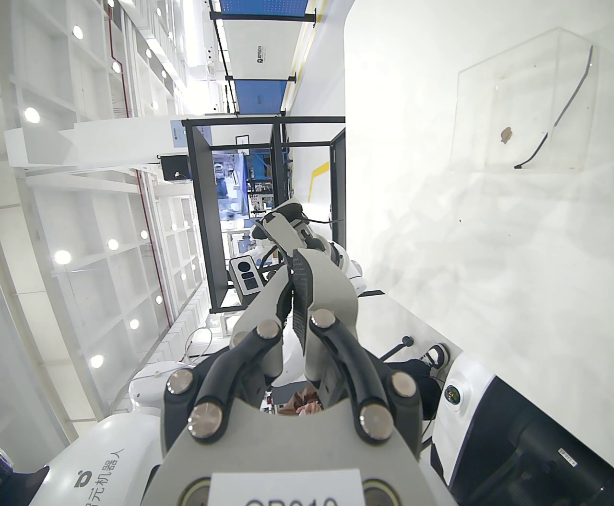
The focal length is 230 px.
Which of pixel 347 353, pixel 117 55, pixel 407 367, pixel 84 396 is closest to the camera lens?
pixel 347 353

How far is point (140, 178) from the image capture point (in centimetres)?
409.0

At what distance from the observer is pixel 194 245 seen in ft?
18.529

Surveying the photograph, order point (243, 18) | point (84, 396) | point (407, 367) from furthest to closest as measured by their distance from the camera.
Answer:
1. point (84, 396)
2. point (243, 18)
3. point (407, 367)

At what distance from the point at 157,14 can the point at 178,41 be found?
0.638 metres

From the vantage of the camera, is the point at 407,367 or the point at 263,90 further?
the point at 263,90

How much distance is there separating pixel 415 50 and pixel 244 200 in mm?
4284

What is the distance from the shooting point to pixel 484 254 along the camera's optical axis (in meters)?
0.246

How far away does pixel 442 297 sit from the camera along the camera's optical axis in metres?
0.315

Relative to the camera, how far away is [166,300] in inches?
179.71

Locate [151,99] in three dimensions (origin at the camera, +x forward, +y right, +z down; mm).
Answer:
(3996, -2762, -2804)

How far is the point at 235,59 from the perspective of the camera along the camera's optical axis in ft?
9.385

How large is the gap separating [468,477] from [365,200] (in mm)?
680

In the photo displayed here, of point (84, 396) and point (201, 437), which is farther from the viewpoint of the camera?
point (84, 396)

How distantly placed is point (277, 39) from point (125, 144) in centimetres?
227.8

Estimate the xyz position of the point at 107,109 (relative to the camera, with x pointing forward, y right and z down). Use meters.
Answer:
(3.285, -2.992, -2.201)

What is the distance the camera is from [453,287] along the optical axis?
29.4 cm

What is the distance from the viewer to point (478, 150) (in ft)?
0.782

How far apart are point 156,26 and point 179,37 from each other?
69.8 centimetres

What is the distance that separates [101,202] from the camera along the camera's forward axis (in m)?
3.400

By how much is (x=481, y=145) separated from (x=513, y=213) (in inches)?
3.22

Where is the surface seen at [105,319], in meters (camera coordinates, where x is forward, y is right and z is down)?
(3.312, -2.913, 1.003)

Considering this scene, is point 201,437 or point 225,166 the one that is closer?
point 201,437
